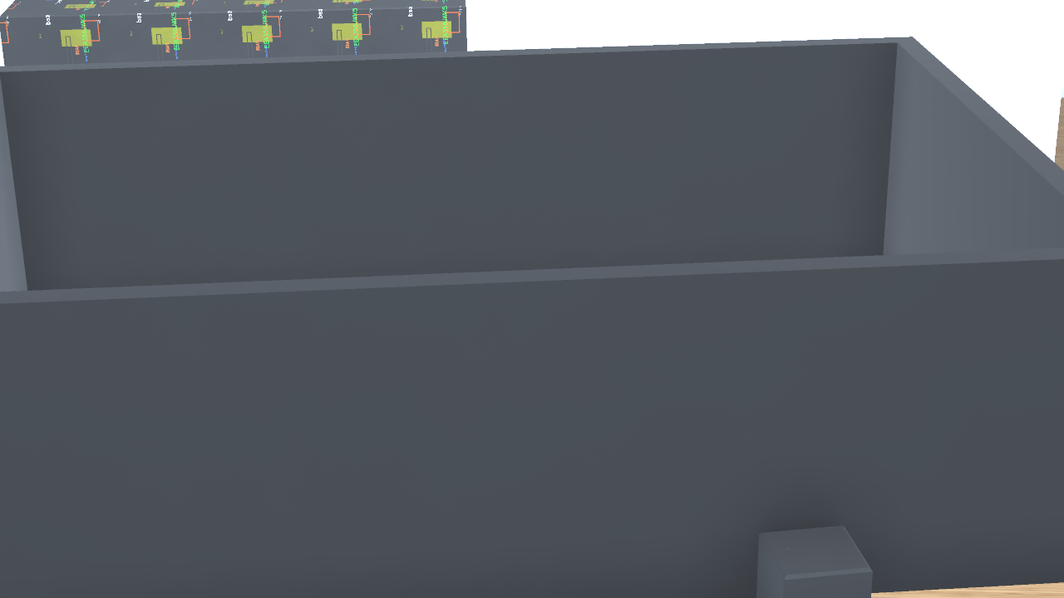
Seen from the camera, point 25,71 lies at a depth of 113 cm.
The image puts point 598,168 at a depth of 119 cm.
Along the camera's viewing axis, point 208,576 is 84 cm out.
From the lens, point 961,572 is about 87 cm away.
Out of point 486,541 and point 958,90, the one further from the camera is point 958,90.
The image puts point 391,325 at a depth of 80 cm.
